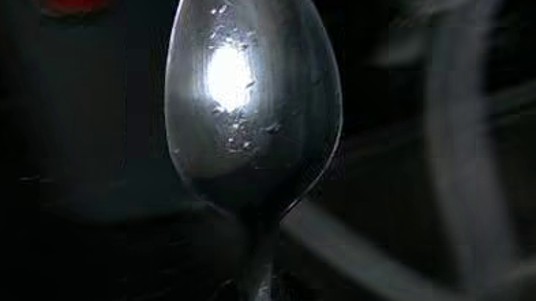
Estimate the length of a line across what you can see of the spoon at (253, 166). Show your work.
Physical size ≈ 3.5 cm
Endpoints: (176, 166), (326, 166)
Size in pixels = 326 − 176 = 150 px
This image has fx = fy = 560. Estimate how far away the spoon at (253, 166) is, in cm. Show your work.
Distance = focal length × physical size ÷ size in pixels = 560 × 3.5 ÷ 150 = 13.1 cm
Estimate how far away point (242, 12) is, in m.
0.125
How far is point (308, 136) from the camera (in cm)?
12.5
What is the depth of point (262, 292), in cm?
9.8
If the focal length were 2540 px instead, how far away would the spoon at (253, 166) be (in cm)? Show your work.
Distance = focal length × physical size ÷ size in pixels = 2540 × 3.5 ÷ 150 = 59.3 cm
